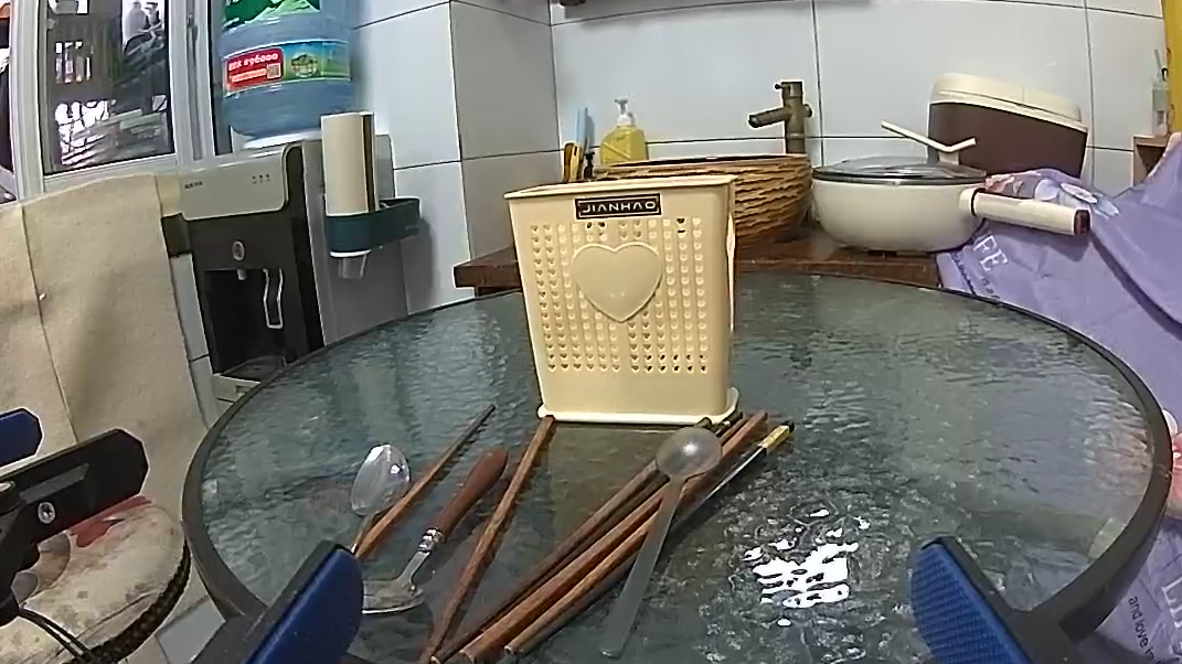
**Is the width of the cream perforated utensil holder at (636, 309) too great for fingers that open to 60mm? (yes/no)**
Yes.

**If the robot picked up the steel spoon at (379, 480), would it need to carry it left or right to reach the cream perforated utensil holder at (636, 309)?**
Right.

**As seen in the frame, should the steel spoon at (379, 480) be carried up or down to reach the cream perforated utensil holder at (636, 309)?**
Up.

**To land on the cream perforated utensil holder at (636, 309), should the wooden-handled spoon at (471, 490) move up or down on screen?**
Up.

